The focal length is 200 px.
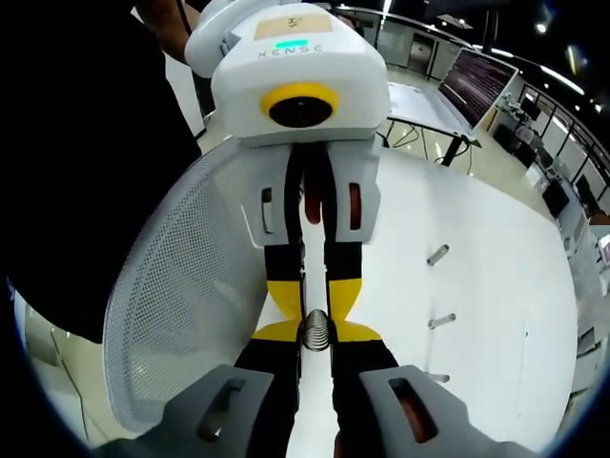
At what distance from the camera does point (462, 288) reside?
28.7 cm

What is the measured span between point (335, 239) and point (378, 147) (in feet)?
0.190

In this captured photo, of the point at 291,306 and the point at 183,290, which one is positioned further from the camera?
the point at 183,290

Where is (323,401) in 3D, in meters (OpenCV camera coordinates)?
(0.014, 0.222, 0.199)

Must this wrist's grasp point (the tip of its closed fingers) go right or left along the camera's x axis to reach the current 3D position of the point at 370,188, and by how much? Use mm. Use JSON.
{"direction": "right", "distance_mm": 28}

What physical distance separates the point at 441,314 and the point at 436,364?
0.277ft

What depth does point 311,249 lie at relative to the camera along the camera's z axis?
1.074 ft

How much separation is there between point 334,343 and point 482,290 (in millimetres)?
386

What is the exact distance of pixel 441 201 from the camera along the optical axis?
0.405 meters

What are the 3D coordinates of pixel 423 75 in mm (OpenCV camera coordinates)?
(2983, -4237, 3568)

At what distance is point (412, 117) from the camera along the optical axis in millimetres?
362

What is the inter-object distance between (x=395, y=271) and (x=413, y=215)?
14.0 cm

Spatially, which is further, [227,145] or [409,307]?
[409,307]

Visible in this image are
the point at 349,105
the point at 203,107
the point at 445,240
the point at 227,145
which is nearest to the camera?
the point at 349,105

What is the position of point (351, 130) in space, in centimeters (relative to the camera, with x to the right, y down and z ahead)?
(1.8, -4.8, 8.5)

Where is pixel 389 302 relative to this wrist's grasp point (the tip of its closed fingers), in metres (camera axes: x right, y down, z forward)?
(0.112, 0.044, 0.153)

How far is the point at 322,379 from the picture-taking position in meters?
0.217

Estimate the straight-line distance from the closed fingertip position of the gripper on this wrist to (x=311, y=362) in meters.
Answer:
0.152

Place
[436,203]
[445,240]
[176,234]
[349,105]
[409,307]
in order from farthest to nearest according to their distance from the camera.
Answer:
[436,203], [445,240], [409,307], [176,234], [349,105]

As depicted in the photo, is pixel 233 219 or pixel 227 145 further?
pixel 233 219

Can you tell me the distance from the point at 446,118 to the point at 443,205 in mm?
236

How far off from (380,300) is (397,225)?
5.95 inches

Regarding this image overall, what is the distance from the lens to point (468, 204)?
1.337ft

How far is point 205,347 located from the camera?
0.222 metres

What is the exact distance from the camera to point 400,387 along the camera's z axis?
48mm

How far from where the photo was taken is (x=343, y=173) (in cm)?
10.6

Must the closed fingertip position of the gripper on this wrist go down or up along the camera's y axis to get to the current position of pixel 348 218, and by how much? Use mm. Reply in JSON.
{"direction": "up", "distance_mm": 70}
